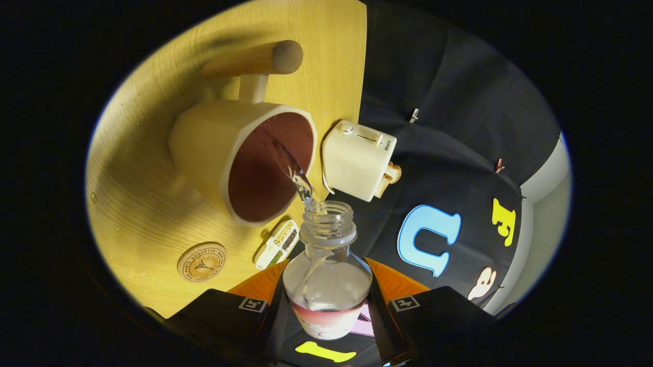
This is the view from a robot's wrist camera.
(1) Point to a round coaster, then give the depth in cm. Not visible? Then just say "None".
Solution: (201, 262), 15.4cm
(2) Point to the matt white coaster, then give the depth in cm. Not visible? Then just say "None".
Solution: None
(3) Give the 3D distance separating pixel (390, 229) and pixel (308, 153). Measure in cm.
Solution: 58.5
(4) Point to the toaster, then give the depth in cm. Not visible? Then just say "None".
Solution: (357, 159), 36.1cm
